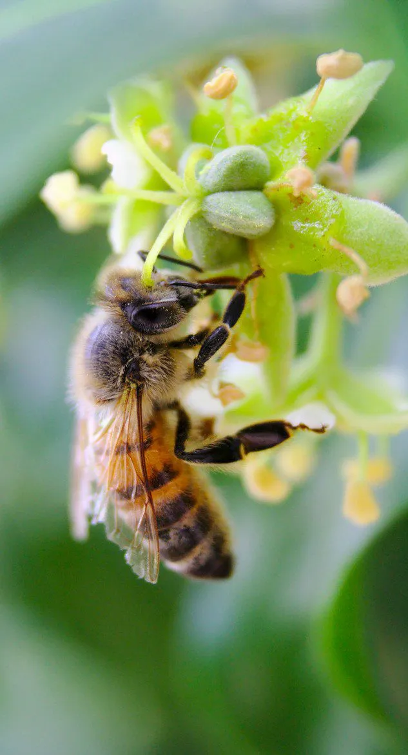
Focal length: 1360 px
Tell me the distance from the viewpoint to the spot at pixel (225, 196).
Answer: roughly 46 mm
Find the depth of the honey bee at (155, 422).
Answer: roughly 51 mm
Estimate depth: the spot at pixel (77, 587).
Answer: roughly 69 mm
camera to the spot at pixel (122, 422) distance pls
Answer: roughly 50 mm
Estimate the camera's range to the spot at pixel (124, 334).
Answer: roughly 50 mm
In the actual world, the spot at pixel (124, 334) is how far from the honey bee at (155, 422)?
Answer: roughly 4 mm
